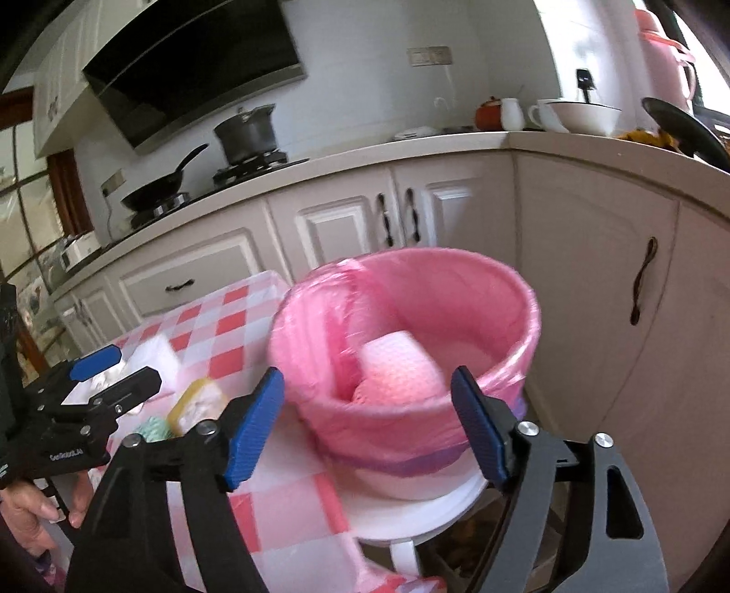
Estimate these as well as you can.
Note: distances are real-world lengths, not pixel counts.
Calculate the distance from the spot at (x=445, y=323) to the spot at (x=361, y=140). Use a full sentence.
A straight line from the spot at (x=445, y=323) to the spot at (x=361, y=140) would be 94.4 cm long.
Calculate the distance from the spot at (x=493, y=248) to the spot at (x=401, y=244). Use a full sentence.
A straight line from the spot at (x=493, y=248) to the spot at (x=401, y=244) would be 23.6 cm long.
Calculate the distance from the spot at (x=200, y=106) to the spot at (x=431, y=517). Use a full sentence.
A straight line from the spot at (x=200, y=106) to the spot at (x=431, y=517) would be 140.9 cm long.
At what distance from the camera does the spot at (x=200, y=106) appear? Use a full sentence.
The depth at the spot at (x=200, y=106) is 79.7 cm.
Between the spot at (x=445, y=323) and the spot at (x=431, y=517), what's closest to the camera? Use a full sentence.
When the spot at (x=445, y=323) and the spot at (x=431, y=517) are compared by distance to the camera, the closer is the spot at (x=431, y=517).
